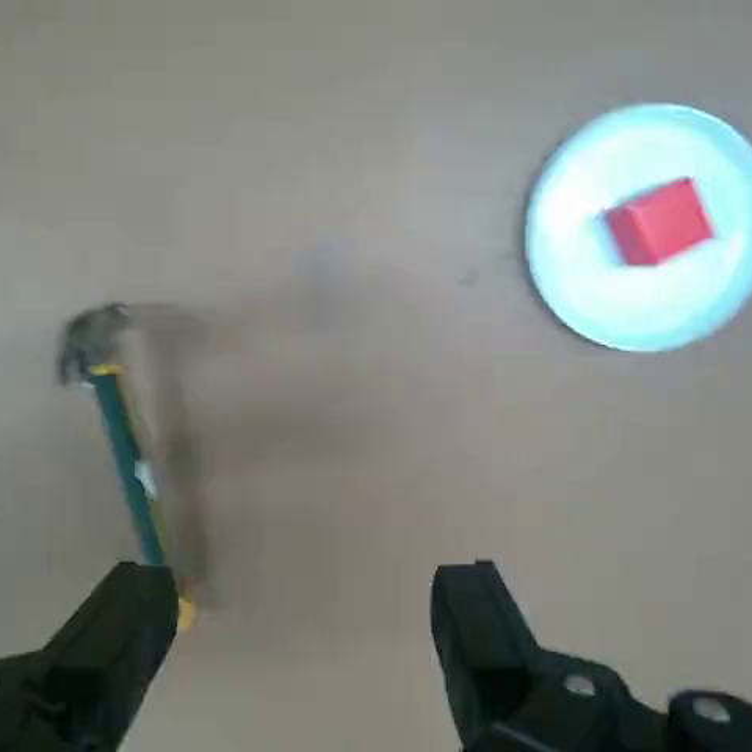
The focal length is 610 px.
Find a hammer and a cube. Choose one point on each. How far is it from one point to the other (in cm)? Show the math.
Hammer: pixel (122, 445), depth ≈ 47.0 cm
Cube: pixel (654, 220), depth ≈ 43.3 cm
Offset in the image plane ≈ 42.8 cm
Depth offset = 47.0 - 43.3 = 3.7 cm
Straight-line distance = √(offset in the image plane² + depth offset²) = √(42.8² + 3.7²) = 43.0 cm
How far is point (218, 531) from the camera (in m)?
0.537
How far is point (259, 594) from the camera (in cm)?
54.6
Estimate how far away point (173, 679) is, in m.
0.566
